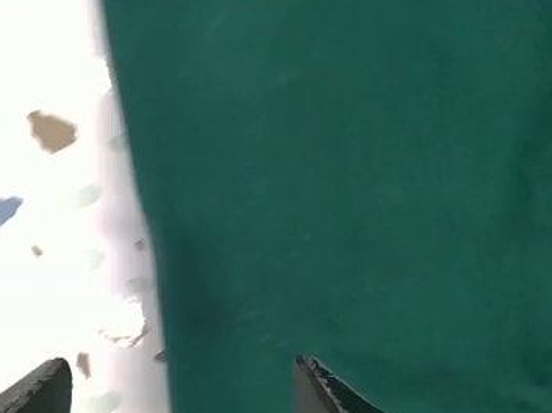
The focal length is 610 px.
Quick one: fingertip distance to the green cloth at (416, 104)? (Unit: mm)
131
